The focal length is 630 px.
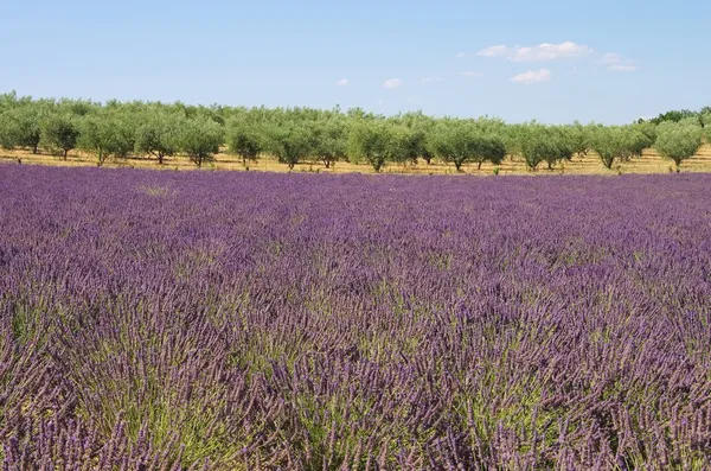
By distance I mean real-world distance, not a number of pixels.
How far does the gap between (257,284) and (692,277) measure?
9.06ft

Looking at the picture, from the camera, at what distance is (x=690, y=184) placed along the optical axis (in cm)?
1808

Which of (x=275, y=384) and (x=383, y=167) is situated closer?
(x=275, y=384)

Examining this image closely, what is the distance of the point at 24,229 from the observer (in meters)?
5.25

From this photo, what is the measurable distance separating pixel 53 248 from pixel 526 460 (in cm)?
389

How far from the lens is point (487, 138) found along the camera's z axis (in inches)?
1690

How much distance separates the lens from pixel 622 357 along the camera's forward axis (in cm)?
216

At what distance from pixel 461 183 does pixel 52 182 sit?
1024 cm

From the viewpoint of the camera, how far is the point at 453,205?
995cm

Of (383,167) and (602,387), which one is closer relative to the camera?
(602,387)

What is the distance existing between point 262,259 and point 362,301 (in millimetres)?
1545

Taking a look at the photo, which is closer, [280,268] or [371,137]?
[280,268]

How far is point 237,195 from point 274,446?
8.84 metres

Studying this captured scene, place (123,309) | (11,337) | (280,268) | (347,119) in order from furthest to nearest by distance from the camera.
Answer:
(347,119) → (280,268) → (123,309) → (11,337)

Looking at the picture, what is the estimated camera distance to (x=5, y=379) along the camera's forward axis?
7.23 ft

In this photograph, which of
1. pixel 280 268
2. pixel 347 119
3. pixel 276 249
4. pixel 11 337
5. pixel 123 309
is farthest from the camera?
pixel 347 119

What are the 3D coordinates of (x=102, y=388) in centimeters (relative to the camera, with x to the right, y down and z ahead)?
(-81, 49, 200)

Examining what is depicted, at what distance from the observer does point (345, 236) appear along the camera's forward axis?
563 centimetres

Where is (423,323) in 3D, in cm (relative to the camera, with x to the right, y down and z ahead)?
(29, 37, 267)

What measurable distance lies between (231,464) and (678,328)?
2060mm

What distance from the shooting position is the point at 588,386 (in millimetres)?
2072

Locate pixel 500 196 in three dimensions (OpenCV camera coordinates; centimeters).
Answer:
(289, -78, 1246)

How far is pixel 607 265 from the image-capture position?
4449mm
